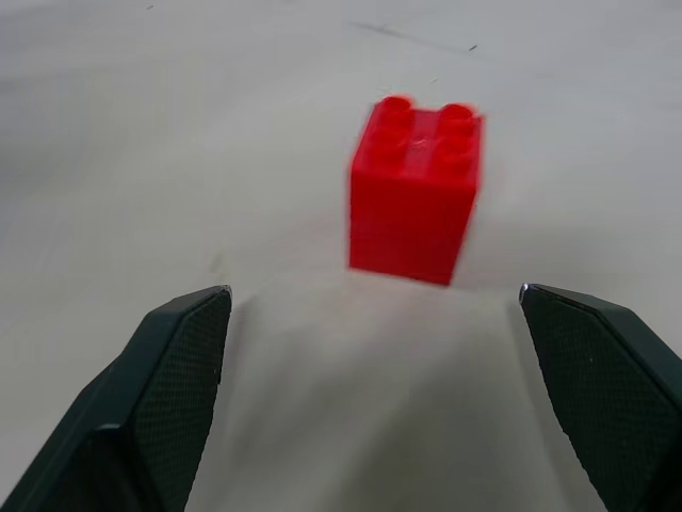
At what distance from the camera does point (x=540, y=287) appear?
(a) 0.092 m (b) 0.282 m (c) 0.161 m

(a)

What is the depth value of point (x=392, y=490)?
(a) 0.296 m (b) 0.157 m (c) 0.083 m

(c)

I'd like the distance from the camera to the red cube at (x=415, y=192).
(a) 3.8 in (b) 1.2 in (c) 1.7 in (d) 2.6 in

(a)

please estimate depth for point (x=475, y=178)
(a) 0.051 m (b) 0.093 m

(b)

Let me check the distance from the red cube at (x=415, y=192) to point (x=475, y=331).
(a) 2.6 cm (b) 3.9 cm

(b)

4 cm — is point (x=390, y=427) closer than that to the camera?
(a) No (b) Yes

(a)

